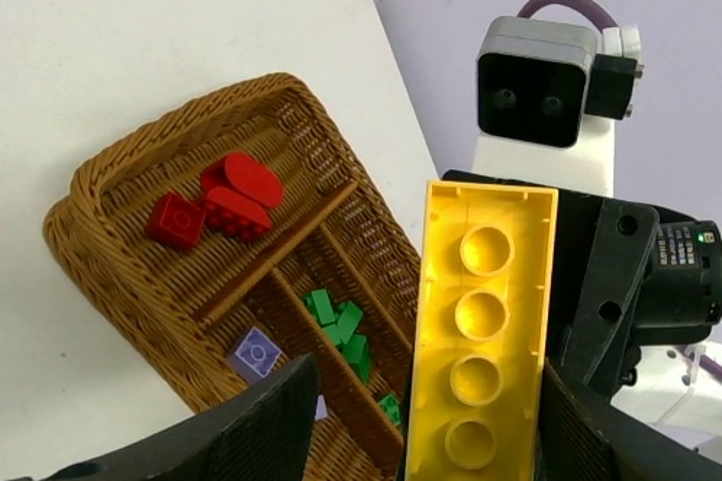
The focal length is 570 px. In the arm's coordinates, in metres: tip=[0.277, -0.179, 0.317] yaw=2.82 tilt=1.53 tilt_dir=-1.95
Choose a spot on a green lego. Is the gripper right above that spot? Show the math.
Green lego: at (351, 315)
Spot straight below the gripper: (425, 364)
Gap right in the image ≈ 0.208 m (as if seen from straight overhead; perspective puts the point's pixel left of the landing spot)
Gap up in the image ≈ 0.227 m
Image right, in the arm's axes = (cos(yaw), sin(yaw)) = (cos(2.82), sin(2.82)) = (-0.949, 0.316)
Image up, in the arm's axes = (-sin(yaw), cos(yaw)) = (-0.316, -0.949)
Move = gap right × image right + gap up × image up = 0.208 × (-0.949, 0.316) + 0.227 × (-0.316, -0.949) = (-0.269, -0.150) m
Target = tip + move = (0.277, -0.179) + (-0.269, -0.150) = (0.008, -0.329) m
Distance to move = √((-0.269)² + (-0.150)²) = 0.308 m
Lined up (within 0.02 m)? 0.308 ≥ 0.02, so no
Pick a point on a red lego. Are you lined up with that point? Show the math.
Red lego: at (177, 222)
Spot straight below the gripper: (425, 364)
Gap right in the image ≈ 0.032 m (as if seen from straight overhead; perspective puts the point's pixel left of the landing spot)
Gap up in the image ≈ 0.218 m
Image right, in the arm's axes = (cos(yaw), sin(yaw)) = (cos(2.82), sin(2.82)) = (-0.949, 0.316)
Image up, in the arm's axes = (-sin(yaw), cos(yaw)) = (-0.316, -0.949)
Move = gap right × image right + gap up × image up = 0.032 × (-0.949, 0.316) + 0.218 × (-0.316, -0.949) = (-0.099, -0.197) m
Target = tip + move = (0.277, -0.179) + (-0.099, -0.197) = (0.178, -0.376) m
Distance to move = √((-0.099)² + (-0.197)²) = 0.220 m
Lined up (within 0.02 m)? 0.220 ≥ 0.02, so no
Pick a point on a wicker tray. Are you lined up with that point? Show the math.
Wicker tray: at (351, 471)
Spot straight below the gripper: (425, 364)
Gap right in the image ≈ 0.268 m (as if seen from straight overhead; perspective puts the point's pixel left of the landing spot)
Gap up in the image ≈ 0.100 m (as if seen from straight overhead; perspective puts the point's pixel below the landing spot)
Image right, in the arm's axes = (cos(yaw), sin(yaw)) = (cos(2.82), sin(2.82)) = (-0.949, 0.316)
Image up, in the arm's axes = (-sin(yaw), cos(yaw)) = (-0.316, -0.949)
Move = gap right × image right + gap up × image up = 0.268 × (-0.949, 0.316) + 0.100 × (-0.316, -0.949) = (-0.286, -0.010) m
Target = tip + move = (0.277, -0.179) + (-0.286, -0.010) = (-0.009, -0.189) m
Distance to move = √((-0.286)² + (-0.010)²) = 0.286 m
Lined up (within 0.02 m)? 0.286 ≥ 0.02, so no
